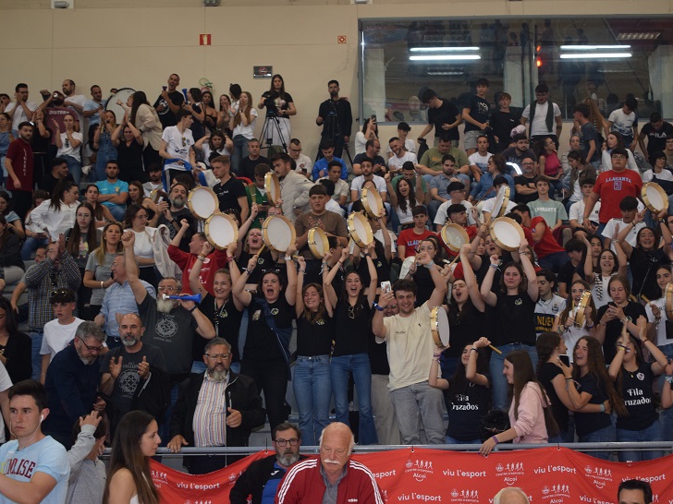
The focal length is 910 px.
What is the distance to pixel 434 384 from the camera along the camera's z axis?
8439 mm

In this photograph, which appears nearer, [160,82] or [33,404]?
[33,404]

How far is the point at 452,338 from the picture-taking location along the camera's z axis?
936cm

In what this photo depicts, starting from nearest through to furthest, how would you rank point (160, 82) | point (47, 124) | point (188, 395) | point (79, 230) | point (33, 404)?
point (33, 404), point (188, 395), point (79, 230), point (47, 124), point (160, 82)

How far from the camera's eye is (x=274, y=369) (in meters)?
8.98

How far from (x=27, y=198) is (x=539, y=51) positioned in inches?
416

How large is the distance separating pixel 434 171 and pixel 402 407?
21.5 feet

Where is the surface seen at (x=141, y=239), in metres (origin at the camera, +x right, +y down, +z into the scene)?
(-2.36, -0.15, 11.05)

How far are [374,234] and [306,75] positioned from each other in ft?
30.1

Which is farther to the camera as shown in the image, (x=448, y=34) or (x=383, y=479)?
(x=448, y=34)

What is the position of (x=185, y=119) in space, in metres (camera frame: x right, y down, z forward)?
(-2.48, -2.18, 14.91)

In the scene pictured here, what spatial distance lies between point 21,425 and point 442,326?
156 inches

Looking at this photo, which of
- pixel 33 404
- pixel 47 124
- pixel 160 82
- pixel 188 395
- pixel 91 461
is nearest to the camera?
pixel 33 404

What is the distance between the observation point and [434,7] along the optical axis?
19.5 metres

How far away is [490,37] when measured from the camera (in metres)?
18.8

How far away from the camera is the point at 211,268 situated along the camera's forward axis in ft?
34.6

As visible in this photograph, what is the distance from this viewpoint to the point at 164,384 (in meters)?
8.18

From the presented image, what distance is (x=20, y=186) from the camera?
14.4m

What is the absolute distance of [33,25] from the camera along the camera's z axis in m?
20.0

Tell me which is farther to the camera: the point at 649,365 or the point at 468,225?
the point at 468,225

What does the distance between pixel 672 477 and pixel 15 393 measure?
514 centimetres

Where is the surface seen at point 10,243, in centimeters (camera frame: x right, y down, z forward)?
(-438, -12, 1227)

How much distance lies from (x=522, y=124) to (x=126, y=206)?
25.2ft
